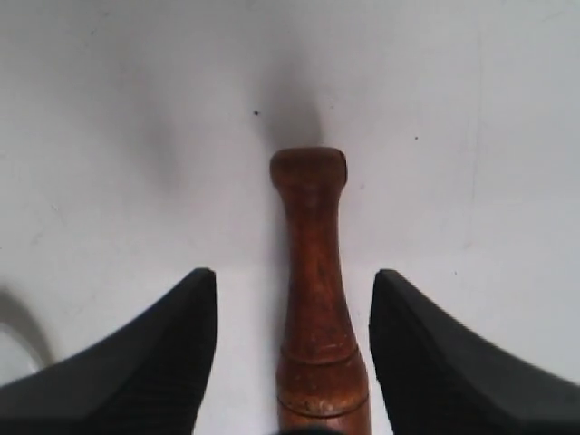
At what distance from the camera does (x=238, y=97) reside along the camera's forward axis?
0.145 m

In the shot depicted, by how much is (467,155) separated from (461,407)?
0.112 m

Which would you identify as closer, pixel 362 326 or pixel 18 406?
pixel 18 406

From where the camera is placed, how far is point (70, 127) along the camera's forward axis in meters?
0.141

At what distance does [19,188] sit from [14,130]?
0.059 feet

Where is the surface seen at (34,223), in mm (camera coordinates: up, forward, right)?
(-7, 145, -81)

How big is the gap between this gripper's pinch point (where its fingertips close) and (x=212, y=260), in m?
0.046

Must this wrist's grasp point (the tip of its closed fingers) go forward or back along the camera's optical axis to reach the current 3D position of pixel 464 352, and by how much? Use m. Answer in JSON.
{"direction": "back", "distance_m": 0.044}

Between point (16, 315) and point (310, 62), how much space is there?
128 mm

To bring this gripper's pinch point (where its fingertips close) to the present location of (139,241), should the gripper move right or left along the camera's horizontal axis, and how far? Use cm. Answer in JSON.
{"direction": "left", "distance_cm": 5.2}

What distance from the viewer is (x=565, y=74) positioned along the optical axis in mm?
158

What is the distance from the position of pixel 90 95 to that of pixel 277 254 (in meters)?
0.079

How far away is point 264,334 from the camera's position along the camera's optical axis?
161mm

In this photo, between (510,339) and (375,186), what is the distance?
8.2 centimetres

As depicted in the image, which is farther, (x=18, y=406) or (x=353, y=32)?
(x=353, y=32)

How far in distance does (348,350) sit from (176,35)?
0.111m

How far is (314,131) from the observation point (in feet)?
0.493

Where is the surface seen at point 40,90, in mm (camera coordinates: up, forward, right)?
(34, 138, -76)

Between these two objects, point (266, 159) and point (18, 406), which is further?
point (266, 159)

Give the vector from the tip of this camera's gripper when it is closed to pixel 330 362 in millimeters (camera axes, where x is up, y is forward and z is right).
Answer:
(-15, 14, 11)

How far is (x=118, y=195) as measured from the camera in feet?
0.479

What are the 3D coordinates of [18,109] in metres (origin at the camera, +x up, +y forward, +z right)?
(0.028, 0.138, -0.083)

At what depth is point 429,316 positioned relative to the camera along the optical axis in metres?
0.090

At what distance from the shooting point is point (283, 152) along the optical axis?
0.134m

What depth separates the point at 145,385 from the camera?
2.60 inches
